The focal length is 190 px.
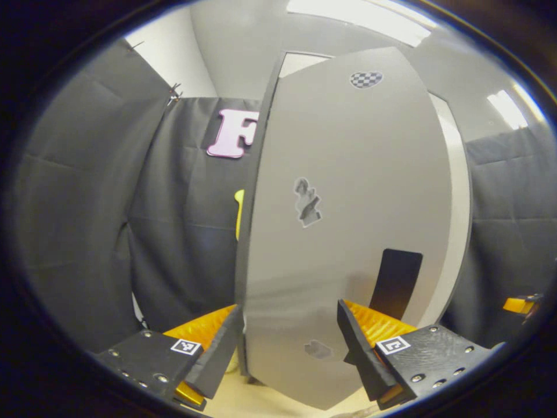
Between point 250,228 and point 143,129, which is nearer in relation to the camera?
point 250,228

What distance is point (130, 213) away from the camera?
681 millimetres

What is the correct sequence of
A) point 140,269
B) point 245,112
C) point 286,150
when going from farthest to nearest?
point 245,112
point 140,269
point 286,150

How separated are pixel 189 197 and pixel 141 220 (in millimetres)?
275

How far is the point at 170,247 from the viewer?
0.723 m

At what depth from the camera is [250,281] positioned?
0.913 ft

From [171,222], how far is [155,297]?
44.8 cm

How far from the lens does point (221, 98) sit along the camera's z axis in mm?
883

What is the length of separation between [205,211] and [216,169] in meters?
0.227

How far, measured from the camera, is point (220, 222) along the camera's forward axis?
0.793m

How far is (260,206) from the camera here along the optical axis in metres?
0.280

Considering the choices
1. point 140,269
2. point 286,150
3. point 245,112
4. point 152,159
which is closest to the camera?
point 286,150

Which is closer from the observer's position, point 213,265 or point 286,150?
point 286,150

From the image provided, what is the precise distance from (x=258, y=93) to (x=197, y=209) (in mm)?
2193

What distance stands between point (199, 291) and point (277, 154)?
796 mm

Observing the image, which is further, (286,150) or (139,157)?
(139,157)

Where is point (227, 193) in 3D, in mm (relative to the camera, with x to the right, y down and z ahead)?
(-234, -82, 817)

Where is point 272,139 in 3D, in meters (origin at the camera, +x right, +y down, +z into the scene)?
(-0.011, -0.130, 0.283)

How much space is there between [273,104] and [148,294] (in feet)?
3.304

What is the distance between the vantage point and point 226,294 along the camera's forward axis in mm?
755

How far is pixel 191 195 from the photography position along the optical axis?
2.560 feet

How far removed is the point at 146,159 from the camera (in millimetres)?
741

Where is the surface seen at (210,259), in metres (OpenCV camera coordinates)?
(-0.306, 0.255, 0.759)
